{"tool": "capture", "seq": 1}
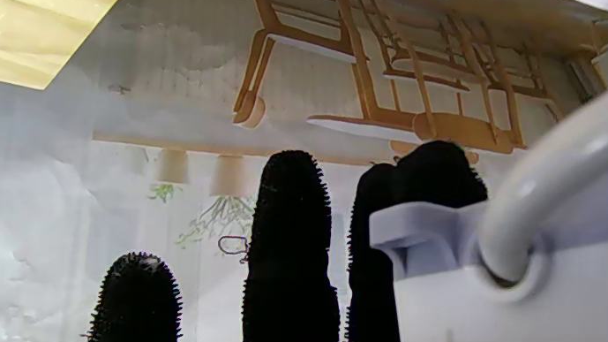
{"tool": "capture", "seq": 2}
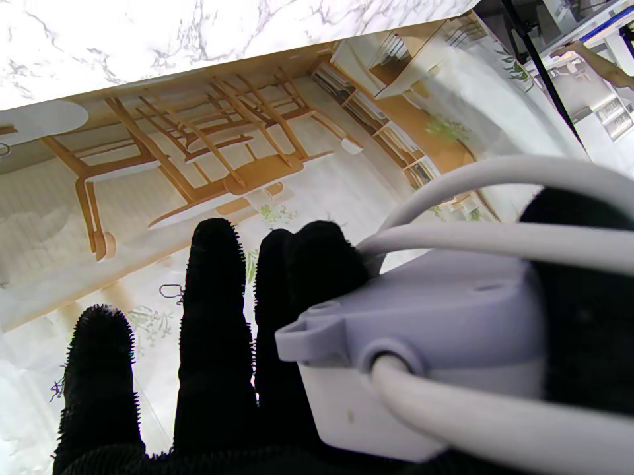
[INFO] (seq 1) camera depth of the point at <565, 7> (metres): 0.93
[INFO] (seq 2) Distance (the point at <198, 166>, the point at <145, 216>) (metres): 0.15
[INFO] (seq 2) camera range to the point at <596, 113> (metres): 2.42
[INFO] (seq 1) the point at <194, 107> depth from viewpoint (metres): 0.59
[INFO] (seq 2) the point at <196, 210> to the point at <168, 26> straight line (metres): 0.32
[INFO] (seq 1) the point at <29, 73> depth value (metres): 0.32
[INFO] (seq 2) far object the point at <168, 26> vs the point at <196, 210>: point at <196, 210>
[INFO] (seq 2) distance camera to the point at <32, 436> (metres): 0.42
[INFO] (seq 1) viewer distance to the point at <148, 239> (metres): 0.52
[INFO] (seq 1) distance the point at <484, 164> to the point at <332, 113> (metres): 0.24
